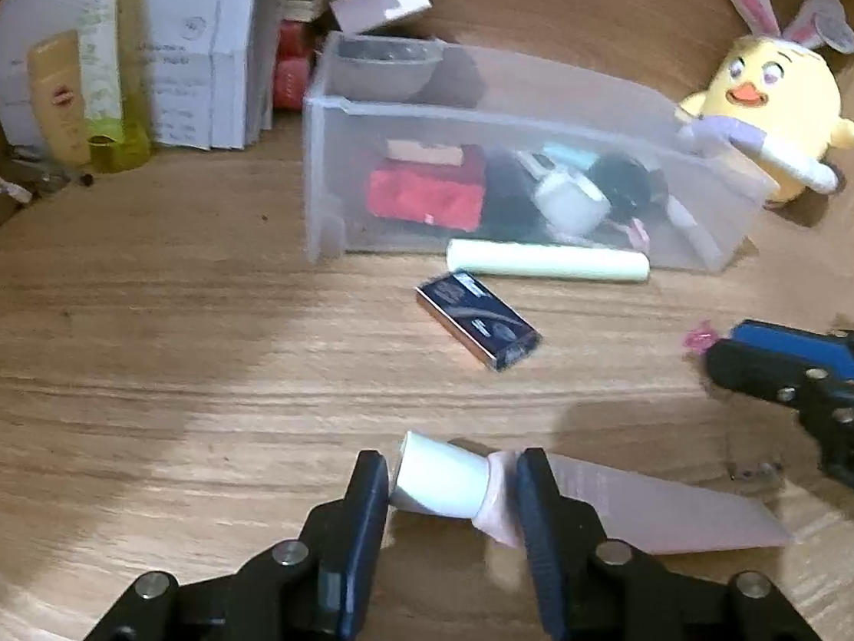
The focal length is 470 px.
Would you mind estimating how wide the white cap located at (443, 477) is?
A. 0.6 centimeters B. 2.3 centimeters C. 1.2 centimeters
B. 2.3 centimeters
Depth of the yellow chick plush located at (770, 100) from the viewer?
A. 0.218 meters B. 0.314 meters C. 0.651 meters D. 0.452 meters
B. 0.314 meters
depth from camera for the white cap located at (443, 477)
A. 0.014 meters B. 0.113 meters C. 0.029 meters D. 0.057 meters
B. 0.113 meters
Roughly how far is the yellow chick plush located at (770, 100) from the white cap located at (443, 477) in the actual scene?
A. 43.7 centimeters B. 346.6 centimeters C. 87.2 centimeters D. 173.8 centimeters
A. 43.7 centimeters
